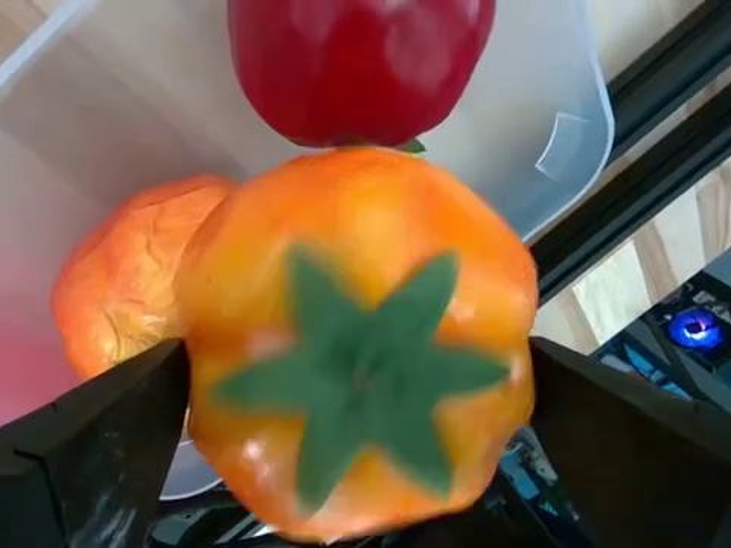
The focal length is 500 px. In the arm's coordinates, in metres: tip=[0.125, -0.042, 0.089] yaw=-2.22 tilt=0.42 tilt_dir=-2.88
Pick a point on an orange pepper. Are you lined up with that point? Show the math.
Orange pepper: pixel (358, 335)
Spot straight below the gripper: (251, 184)
Error right in the picture ~ -0.008 m (measured parallel to the ground, though from here the point appears right of the landing spot)
Error up in the picture ~ 0.023 m (measured parallel to the ground, though from here the point appears below the landing spot)
Picture right, in the arm's axes = (cos(yaw), sin(yaw)) = (cos(-2.22), sin(-2.22)) = (-0.605, -0.797)
Picture up, in the arm's axes = (-sin(yaw), cos(yaw)) = (0.797, -0.605)
Move = error right * picture right + error up * picture up = -0.008 * (-0.605, -0.797) + 0.023 * (0.797, -0.605) = (0.023, -0.008) m
New position = tip + move = (0.125, -0.042) + (0.023, -0.008) = (0.148, -0.050) m
Length of the move = sqrt(0.023**2 + (-0.008)**2) = 0.024 m
Lined up (within 0.02 m)? 0.024 >= 0.02, so no
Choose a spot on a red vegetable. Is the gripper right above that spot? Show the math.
Red vegetable: pixel (360, 61)
Spot straight below the gripper: (251, 184)
Error right in the picture ~ 0.012 m
Error up in the picture ~ 0.055 m
Picture right, in the arm's axes = (cos(yaw), sin(yaw)) = (cos(-2.22), sin(-2.22)) = (-0.605, -0.797)
Picture up, in the arm's axes = (-sin(yaw), cos(yaw)) = (0.797, -0.605)
Move = error right * picture right + error up * picture up = 0.012 * (-0.605, -0.797) + 0.055 * (0.797, -0.605) = (0.037, -0.043) m
New position = tip + move = (0.125, -0.042) + (0.037, -0.043) = (0.162, -0.085) m
Length of the move = sqrt(0.037**2 + (-0.043)**2) = 0.057 m
Lined up (within 0.02 m)? 0.057 >= 0.02, so no
